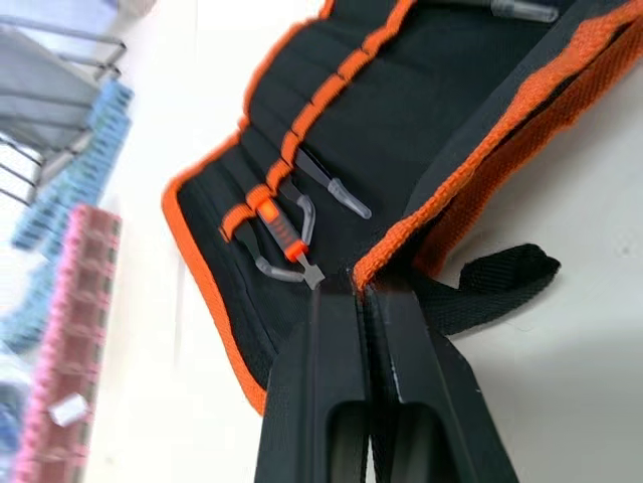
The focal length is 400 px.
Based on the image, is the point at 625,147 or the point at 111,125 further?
the point at 111,125

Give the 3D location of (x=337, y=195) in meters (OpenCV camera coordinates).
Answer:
(0.006, -0.018, 0.162)

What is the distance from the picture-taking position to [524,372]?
10.4cm

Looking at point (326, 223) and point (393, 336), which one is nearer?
point (393, 336)

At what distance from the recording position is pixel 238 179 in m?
0.211

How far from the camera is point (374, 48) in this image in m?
0.180

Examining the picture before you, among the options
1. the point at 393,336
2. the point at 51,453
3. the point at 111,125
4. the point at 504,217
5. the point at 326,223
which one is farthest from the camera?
the point at 111,125

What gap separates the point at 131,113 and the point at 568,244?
16.50 inches

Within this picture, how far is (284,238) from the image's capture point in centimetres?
17.0

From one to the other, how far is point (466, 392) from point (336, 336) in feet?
0.073

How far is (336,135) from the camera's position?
176mm

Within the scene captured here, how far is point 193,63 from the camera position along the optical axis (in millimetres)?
342

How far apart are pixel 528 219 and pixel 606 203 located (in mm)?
19

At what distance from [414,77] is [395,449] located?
0.469 ft

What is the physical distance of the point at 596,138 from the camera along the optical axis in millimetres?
110

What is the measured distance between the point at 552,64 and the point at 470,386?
0.089m

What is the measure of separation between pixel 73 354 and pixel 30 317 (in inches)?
4.83

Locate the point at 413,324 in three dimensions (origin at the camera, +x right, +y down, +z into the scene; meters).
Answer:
(0.016, 0.015, 0.070)

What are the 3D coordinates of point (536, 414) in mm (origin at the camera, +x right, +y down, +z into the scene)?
(54, 44, 99)

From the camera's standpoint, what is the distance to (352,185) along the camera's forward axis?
0.161 meters

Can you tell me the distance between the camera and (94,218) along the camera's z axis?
0.309 m

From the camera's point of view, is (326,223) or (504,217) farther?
(326,223)

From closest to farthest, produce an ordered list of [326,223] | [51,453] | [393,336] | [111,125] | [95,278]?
[393,336]
[326,223]
[51,453]
[95,278]
[111,125]
